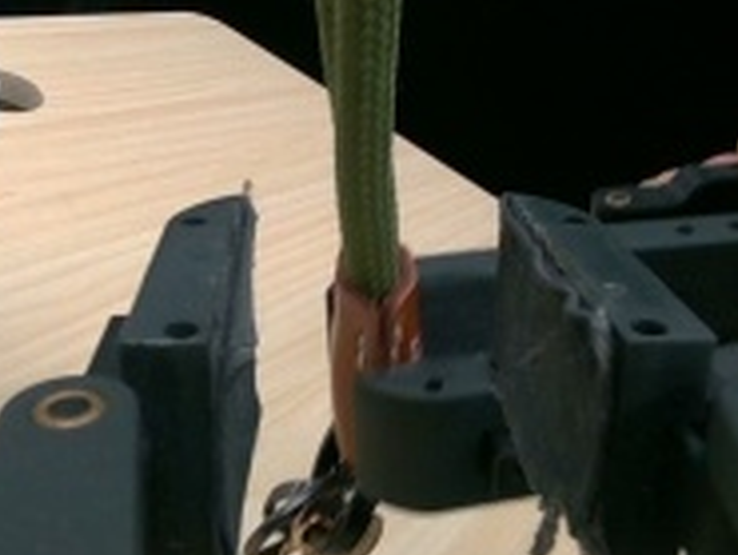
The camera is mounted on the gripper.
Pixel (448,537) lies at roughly 32.1 centimetres from the camera.
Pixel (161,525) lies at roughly 8.1 centimetres from the camera.
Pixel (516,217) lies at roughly 10.2 centimetres from the camera.
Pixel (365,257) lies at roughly 12.4 centimetres from the camera.
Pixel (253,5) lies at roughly 132.3 centimetres from the camera.
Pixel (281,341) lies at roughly 37.2 centimetres from the camera.
